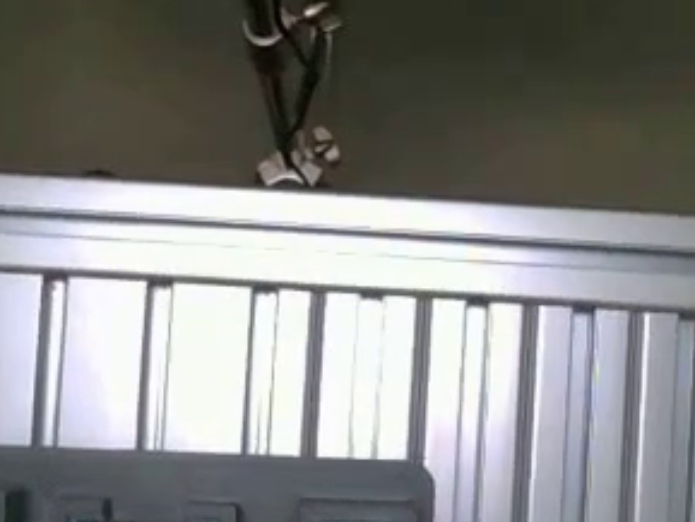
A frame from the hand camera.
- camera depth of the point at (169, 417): 13.6 inches
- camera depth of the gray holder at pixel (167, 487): 13.1 inches
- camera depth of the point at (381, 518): 12.0 inches
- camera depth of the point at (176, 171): 47.1 inches
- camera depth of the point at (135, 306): 13.9 inches
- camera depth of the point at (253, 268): 14.0 inches
